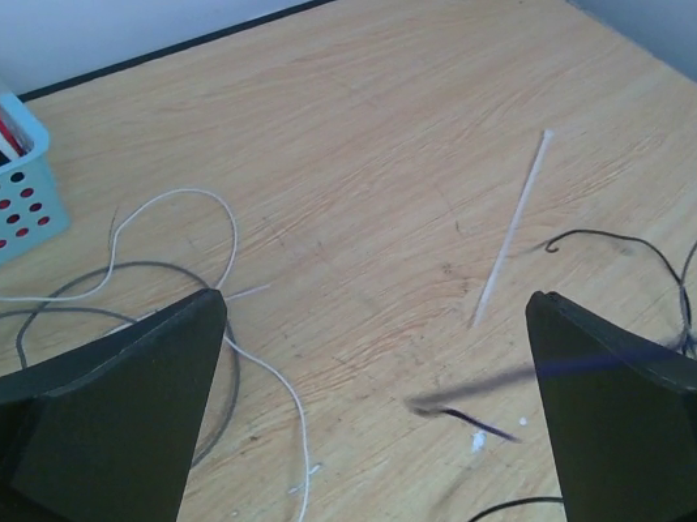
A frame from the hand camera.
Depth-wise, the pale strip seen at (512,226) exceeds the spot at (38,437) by 36.0 centimeters.
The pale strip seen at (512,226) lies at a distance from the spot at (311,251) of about 17.4 centimeters.
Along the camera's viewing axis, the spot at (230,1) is 56.5 centimeters out.
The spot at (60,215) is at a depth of 37.2 centimeters.
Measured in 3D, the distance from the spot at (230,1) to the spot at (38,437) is 59.1 centimeters.
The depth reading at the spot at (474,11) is 62.6 centimeters.
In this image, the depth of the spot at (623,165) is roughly 48.9 centimeters.
